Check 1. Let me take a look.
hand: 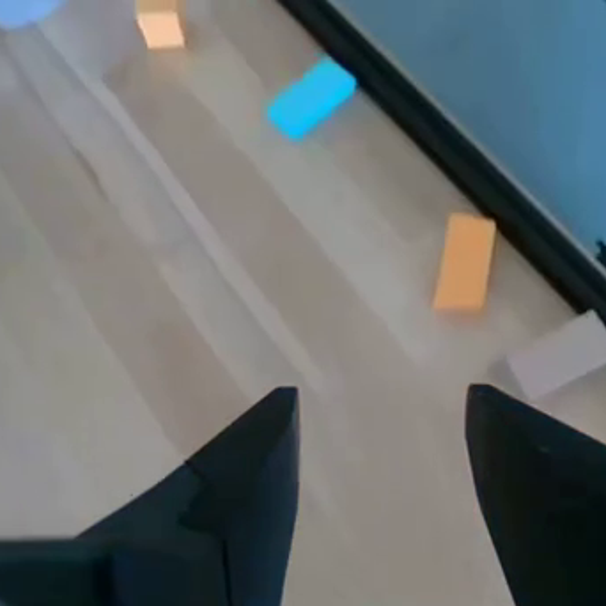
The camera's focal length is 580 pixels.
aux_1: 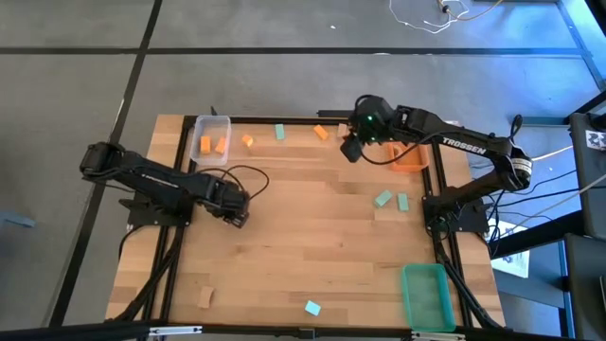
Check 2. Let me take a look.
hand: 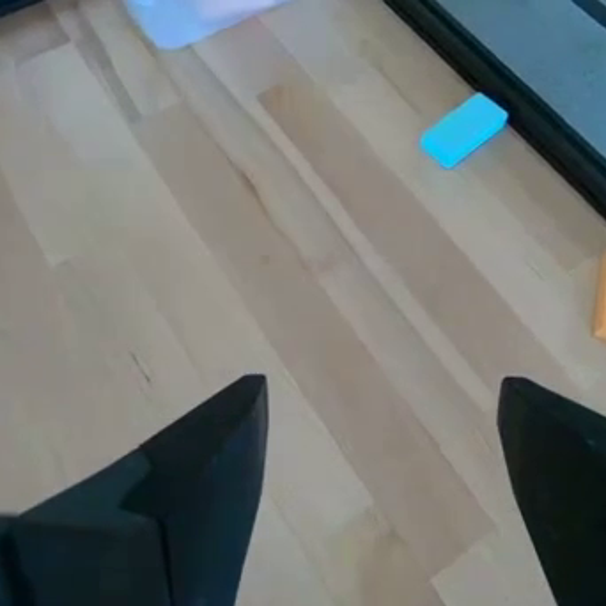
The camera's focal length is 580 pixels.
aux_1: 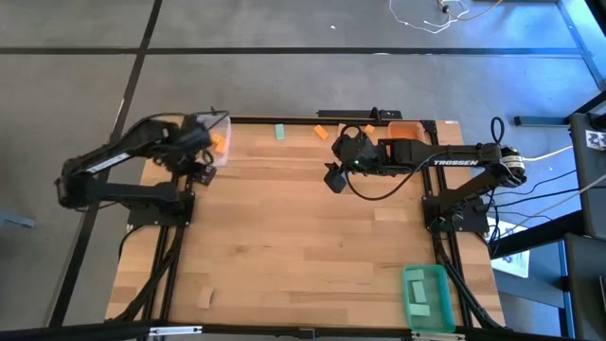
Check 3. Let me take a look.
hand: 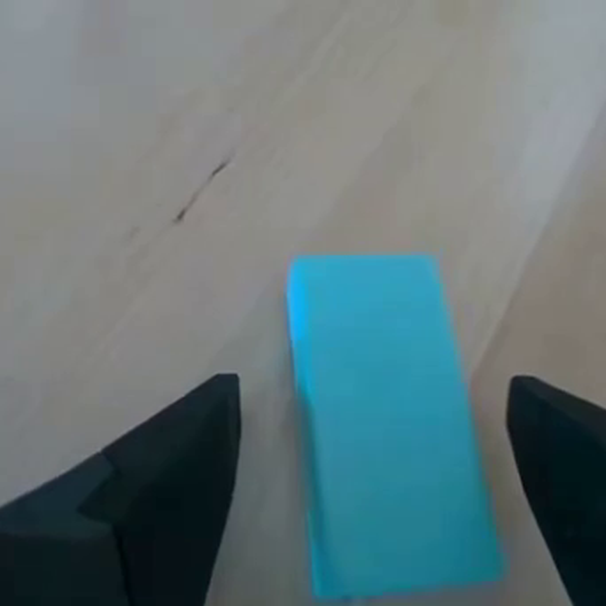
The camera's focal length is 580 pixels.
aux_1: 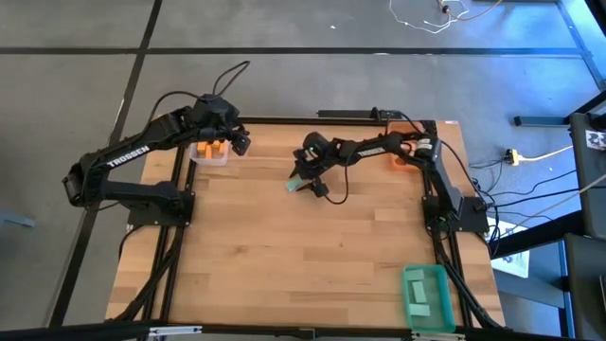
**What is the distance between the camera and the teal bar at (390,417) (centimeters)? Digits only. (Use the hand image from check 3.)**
10.3

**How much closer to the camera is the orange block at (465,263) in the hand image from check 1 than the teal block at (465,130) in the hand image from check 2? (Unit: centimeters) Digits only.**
6.2

